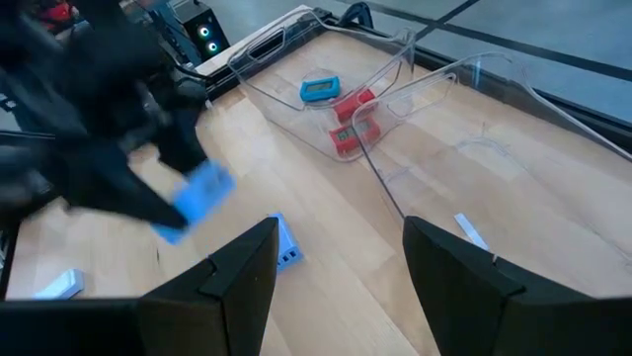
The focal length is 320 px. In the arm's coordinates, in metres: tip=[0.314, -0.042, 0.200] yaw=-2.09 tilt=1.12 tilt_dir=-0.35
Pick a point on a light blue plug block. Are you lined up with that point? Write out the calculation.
Light blue plug block: at (209, 187)
Where the gripper would land if it went straight down: below the picture
Error right in the picture ≈ -0.117 m
Error up in the picture ≈ 0.099 m
Picture right, in the arm's axes = (cos(yaw), sin(yaw)) = (cos(-2.09), sin(-2.09)) = (-0.496, -0.868)
Picture up, in the arm's axes = (-sin(yaw), cos(yaw)) = (0.868, -0.496)
Move = error right × picture right + error up × picture up = -0.117 × (-0.496, -0.868) + 0.099 × (0.868, -0.496) = (0.144, 0.052) m
Target = tip + move = (0.314, -0.042) + (0.144, 0.052) = (0.458, 0.010) m
Length of the move = √(0.144² + 0.052²) = 0.153 m
Lined up (within 0.02 m)? 0.153 ≥ 0.02, so no
